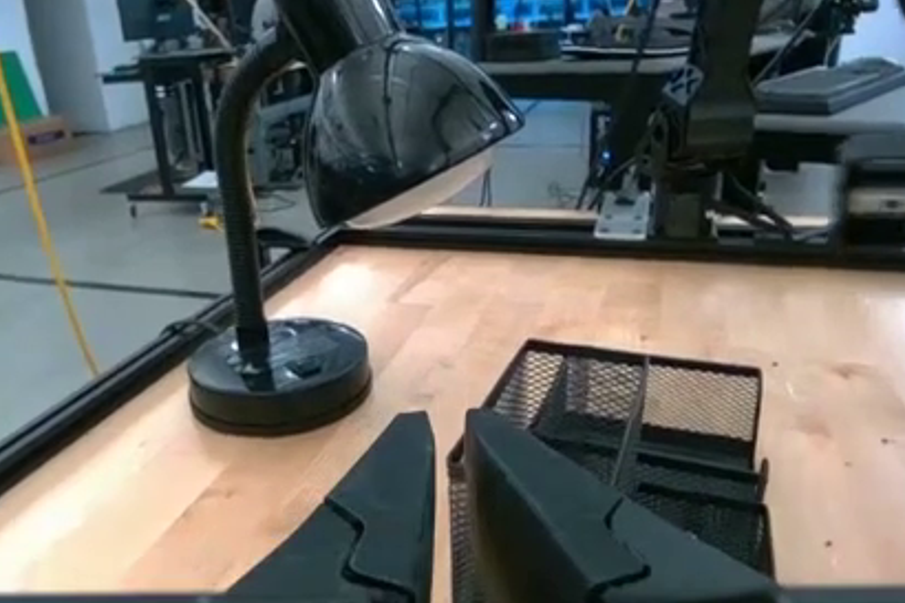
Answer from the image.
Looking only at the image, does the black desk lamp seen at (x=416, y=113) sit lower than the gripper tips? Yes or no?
No.
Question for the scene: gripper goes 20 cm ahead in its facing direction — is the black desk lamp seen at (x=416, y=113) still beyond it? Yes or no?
Yes.
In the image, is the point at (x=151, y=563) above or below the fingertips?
Below.
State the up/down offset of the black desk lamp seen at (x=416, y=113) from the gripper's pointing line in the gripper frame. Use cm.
up: 2.6
